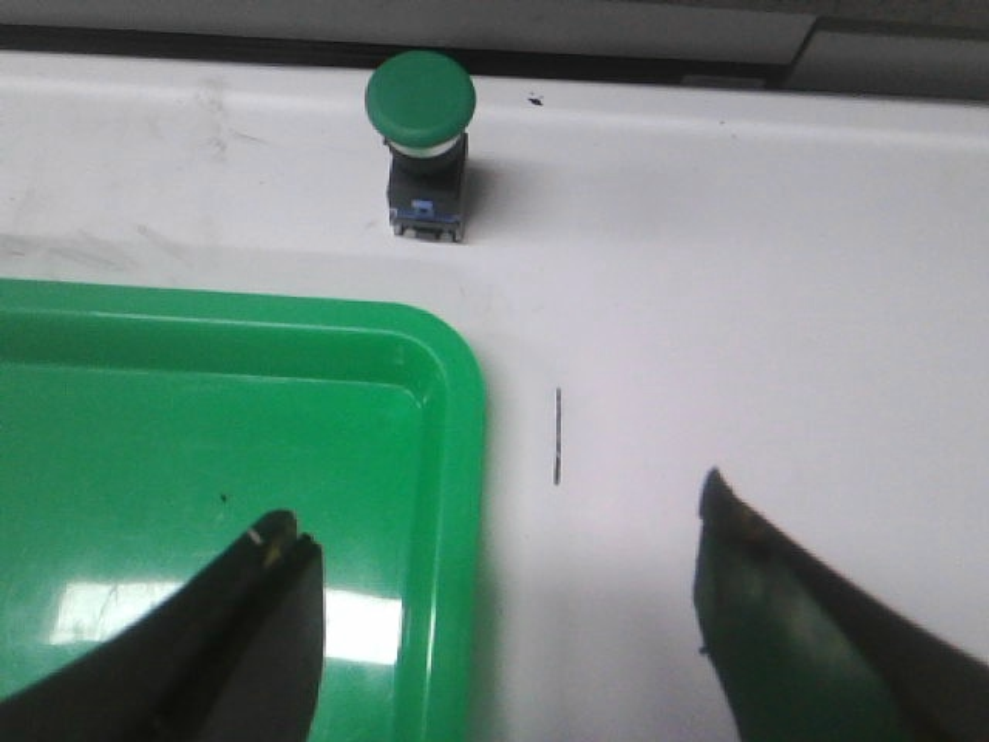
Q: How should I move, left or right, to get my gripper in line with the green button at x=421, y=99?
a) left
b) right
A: a
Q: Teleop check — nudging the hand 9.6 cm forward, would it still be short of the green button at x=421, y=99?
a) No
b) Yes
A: b
